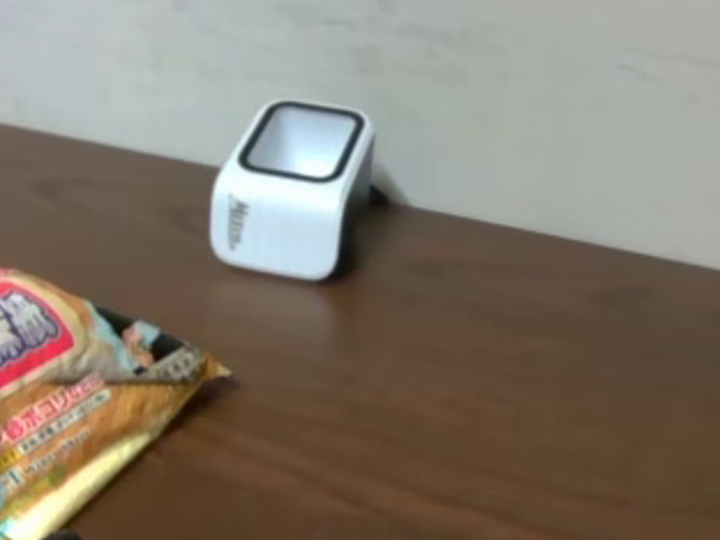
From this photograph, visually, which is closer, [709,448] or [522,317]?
[709,448]

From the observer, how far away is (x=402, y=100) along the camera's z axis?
59.7 centimetres

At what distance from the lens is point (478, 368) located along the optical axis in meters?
0.43

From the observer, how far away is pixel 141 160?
677mm

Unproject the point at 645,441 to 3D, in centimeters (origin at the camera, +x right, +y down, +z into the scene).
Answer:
(14.9, 9.0, 37.3)

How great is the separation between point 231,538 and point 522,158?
38.3cm

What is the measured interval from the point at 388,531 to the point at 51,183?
0.43 meters

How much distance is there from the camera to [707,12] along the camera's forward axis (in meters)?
0.50

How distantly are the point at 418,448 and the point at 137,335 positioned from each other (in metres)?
0.14

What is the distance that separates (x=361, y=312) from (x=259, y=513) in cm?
17.7

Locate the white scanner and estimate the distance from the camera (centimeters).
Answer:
(291,192), 48.3 centimeters

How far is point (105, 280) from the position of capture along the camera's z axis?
1.607 feet

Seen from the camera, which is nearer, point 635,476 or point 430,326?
point 635,476

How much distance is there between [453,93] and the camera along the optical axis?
0.58 metres

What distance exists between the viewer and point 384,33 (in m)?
0.58

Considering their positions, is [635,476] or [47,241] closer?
[635,476]

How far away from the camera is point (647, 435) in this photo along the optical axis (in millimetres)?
378

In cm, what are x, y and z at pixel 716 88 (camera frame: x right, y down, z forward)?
(25.4, -13.0, 51.3)
